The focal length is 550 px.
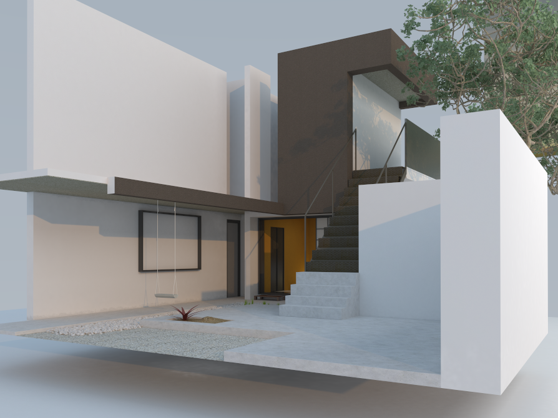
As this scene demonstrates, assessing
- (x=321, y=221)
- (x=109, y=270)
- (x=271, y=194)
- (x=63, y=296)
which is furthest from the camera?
(x=271, y=194)

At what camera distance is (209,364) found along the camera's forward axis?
889cm

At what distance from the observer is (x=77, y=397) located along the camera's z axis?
266 inches

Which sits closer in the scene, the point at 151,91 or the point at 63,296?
the point at 63,296

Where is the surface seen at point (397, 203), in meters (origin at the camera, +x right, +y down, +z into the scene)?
(1.96, -0.08, 9.19)

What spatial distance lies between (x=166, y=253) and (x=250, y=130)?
3.81 m

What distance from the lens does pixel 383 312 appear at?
9.16 m

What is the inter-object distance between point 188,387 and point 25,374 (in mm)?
2741

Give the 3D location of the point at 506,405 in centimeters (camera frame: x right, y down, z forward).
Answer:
(272, 234, 644)

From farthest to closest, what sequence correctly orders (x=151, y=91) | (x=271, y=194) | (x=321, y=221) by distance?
(x=271, y=194) → (x=321, y=221) → (x=151, y=91)

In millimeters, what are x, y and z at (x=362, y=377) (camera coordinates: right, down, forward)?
(780, 1571, 5056)

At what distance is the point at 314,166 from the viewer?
12.4 m

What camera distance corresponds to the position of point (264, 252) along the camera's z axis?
1413 cm

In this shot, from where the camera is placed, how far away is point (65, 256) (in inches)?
388

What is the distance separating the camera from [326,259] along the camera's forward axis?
10.2 m

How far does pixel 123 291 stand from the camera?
10988 millimetres

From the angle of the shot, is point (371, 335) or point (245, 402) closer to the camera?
point (245, 402)

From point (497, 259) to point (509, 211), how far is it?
25.0 inches

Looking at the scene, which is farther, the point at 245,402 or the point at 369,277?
the point at 369,277

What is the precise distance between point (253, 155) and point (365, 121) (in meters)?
2.85

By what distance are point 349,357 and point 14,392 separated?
4520mm

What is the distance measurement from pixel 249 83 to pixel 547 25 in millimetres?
6791

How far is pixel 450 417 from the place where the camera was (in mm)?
5931
